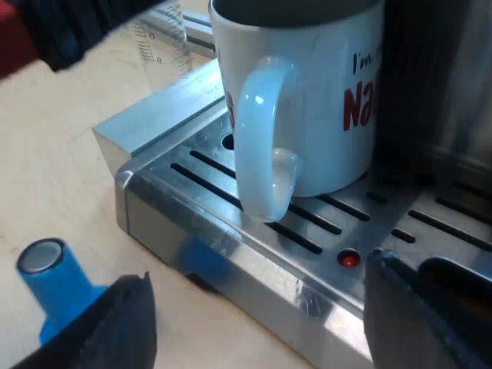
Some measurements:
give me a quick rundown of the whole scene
A white mug with red and dark lettering sits on a slotted metal drip tray, which looks like part of a coffee machine. A blue object stands on the light tabletop at the lower left, and a red and black object juts in at the upper left. Two dark gripper fingers show at the bottom edge.

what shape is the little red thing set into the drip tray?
Round, like a small dot

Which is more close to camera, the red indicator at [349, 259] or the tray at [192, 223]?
red indicator

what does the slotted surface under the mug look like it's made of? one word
Metal

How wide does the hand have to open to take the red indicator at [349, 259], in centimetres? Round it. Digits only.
1

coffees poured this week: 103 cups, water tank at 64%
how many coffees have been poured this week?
103 cups

